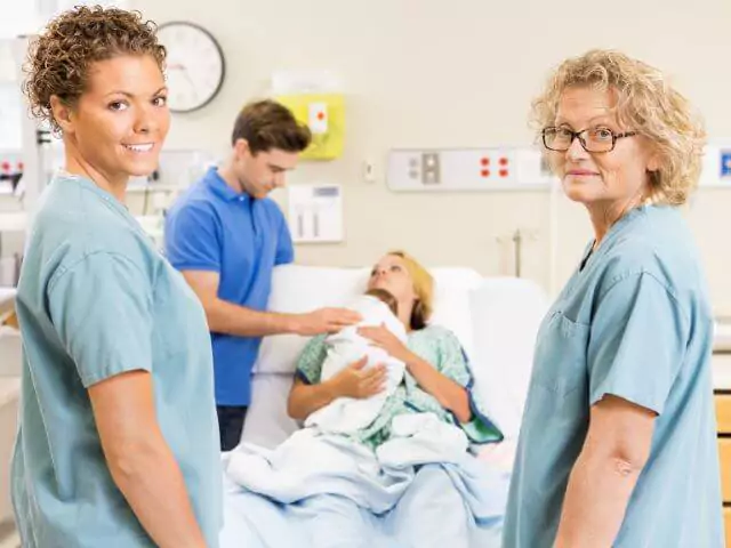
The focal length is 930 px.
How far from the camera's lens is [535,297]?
119 inches

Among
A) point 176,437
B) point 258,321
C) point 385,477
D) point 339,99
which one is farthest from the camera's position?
point 339,99

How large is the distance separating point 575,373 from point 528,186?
6.82ft

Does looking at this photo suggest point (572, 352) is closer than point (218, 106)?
Yes

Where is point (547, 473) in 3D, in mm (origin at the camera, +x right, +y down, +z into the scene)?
(258, 282, 1321)

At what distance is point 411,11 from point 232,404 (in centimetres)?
148

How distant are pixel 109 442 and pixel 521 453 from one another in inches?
23.6

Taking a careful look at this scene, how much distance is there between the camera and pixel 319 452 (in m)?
2.20

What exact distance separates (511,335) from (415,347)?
431 millimetres

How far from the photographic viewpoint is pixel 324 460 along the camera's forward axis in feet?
7.06

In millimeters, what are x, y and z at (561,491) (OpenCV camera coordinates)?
(277, 308, 1322)

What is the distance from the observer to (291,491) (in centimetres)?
203

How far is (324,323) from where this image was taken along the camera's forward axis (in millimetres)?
2648

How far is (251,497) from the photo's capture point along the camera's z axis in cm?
204

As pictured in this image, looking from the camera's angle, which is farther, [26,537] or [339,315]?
[339,315]

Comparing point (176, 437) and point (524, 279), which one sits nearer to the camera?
point (176, 437)

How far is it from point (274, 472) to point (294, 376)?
71 centimetres

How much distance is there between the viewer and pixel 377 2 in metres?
3.22

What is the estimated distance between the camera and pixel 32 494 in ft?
4.06

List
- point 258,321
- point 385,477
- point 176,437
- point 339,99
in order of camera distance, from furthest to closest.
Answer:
point 339,99 → point 258,321 → point 385,477 → point 176,437

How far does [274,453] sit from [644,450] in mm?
1198

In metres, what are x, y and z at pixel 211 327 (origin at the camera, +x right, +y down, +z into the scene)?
(-0.42, 0.15, 2.58)

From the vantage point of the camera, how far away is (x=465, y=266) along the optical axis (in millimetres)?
3346
